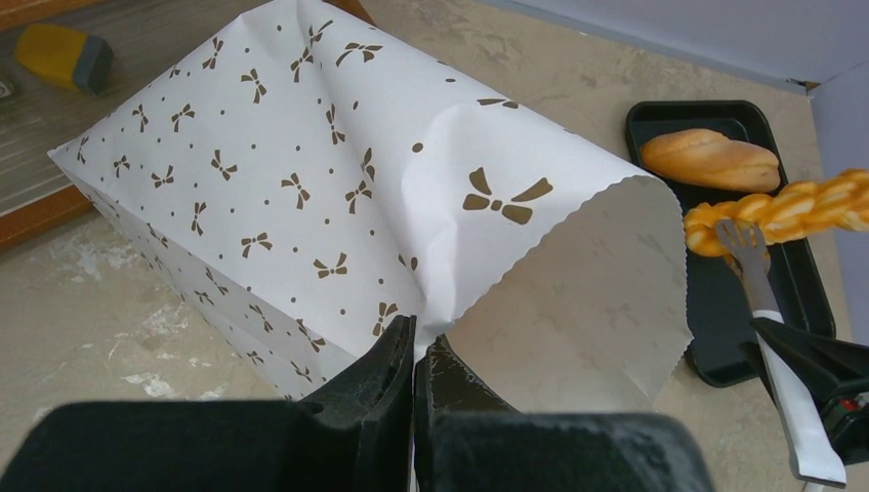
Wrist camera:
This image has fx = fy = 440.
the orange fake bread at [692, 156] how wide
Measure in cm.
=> Around 6.5 cm, I'd say.
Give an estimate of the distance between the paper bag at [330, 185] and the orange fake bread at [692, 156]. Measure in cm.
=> Estimated: 46.9 cm.
